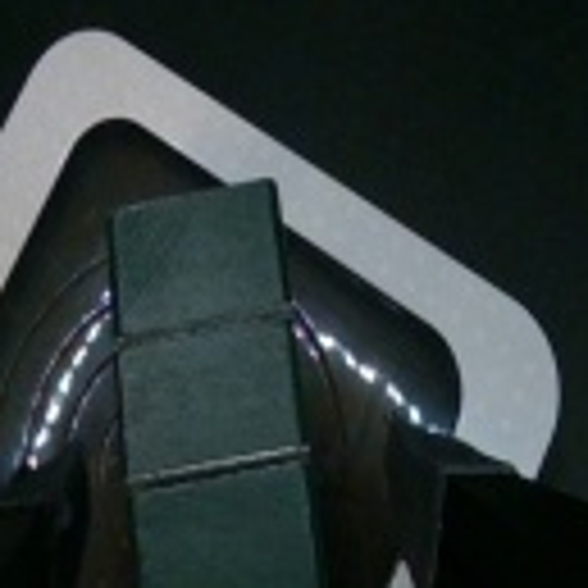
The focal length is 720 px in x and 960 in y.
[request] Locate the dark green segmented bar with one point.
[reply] (x=211, y=485)
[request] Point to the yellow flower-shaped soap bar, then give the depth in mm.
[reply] not in the image
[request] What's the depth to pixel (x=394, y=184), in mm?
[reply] 217
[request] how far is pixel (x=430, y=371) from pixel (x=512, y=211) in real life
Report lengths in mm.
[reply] 47
